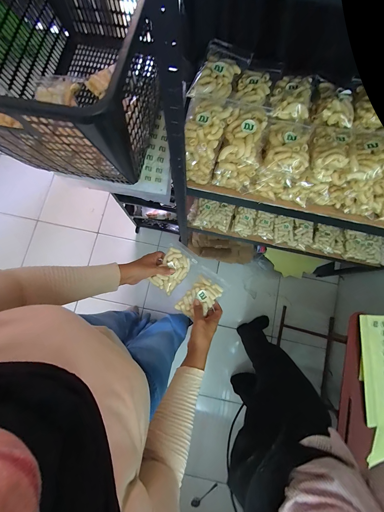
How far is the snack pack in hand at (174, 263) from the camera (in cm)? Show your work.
Endpoints: (184, 249), (155, 286)
Real span ~ 12.7 cm
Apparent span = sqrt((184 - 155)**2 + (286 - 249)**2) = 47 px
Focal length ~ 220 px
Depth = focal length * real span / apparent span = 220 * 12.7 / 47 = 59.4 cm
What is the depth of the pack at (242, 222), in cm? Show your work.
Endpoints: (247, 208), (241, 237)
Real span ~ 12.1 cm
Apparent span = sqrt((247 - 241)**2 + (237 - 208)**2) = 30 px
Depth = focal length * real span / apparent span = 220 * 12.1 / 30 = 88.7 cm
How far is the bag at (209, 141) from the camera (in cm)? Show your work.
Endpoints: (212, 101), (189, 181)
Real span ~ 19.2 cm
Apparent span = sqrt((212 - 189)**2 + (181 - 101)**2) = 83 px
Depth = focal length * real span / apparent span = 220 * 19.2 / 83 = 50.9 cm
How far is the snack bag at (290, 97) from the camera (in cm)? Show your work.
Endpoints: (291, 76), (291, 121)
Real span ~ 9.5 cm
Apparent span = 121 - 76 = 45 px
Depth = focal length * real span / apparent span = 220 * 9.5 / 45 = 46.4 cm
